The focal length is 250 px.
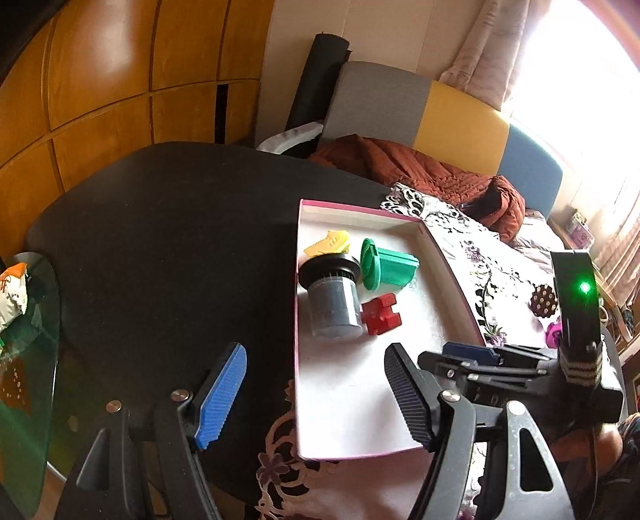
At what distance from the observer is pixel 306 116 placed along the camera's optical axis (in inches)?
37.35

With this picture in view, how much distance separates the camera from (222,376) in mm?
87

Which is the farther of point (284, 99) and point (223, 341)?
point (284, 99)

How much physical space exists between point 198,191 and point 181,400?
395mm

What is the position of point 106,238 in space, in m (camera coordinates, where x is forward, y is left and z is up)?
(0.268, 0.312, 0.062)

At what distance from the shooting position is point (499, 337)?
25.1cm

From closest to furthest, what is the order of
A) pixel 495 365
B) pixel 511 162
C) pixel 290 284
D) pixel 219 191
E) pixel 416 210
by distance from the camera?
pixel 495 365, pixel 290 284, pixel 219 191, pixel 416 210, pixel 511 162

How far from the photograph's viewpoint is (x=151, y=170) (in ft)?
1.39

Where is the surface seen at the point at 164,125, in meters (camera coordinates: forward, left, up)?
(0.656, 0.559, 0.575)

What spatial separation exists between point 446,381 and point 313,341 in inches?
4.69

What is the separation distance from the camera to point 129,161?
45.9 centimetres

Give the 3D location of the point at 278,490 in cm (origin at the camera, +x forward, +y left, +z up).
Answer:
(12.6, 2.6, -15.0)

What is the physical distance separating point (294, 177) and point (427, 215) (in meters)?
0.27

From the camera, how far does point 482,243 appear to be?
417mm

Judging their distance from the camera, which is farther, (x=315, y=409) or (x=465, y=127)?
(x=465, y=127)

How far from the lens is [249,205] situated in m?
0.36

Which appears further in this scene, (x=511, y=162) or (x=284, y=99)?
(x=284, y=99)

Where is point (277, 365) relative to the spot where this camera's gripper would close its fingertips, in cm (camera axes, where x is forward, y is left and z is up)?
(6.7, 3.1, -3.8)

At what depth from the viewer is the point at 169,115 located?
2.128 feet

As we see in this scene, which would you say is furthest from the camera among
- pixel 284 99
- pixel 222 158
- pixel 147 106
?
pixel 284 99

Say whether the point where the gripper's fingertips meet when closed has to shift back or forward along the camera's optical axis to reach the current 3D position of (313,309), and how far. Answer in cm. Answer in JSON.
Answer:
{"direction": "forward", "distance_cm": 8.3}

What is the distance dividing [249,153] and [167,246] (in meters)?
0.36

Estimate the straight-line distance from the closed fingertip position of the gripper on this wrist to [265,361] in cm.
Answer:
8.7

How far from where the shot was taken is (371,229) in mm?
344

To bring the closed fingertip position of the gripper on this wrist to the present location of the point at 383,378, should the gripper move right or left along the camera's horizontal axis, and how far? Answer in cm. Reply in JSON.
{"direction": "right", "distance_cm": 6.0}

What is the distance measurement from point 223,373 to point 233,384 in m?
0.01
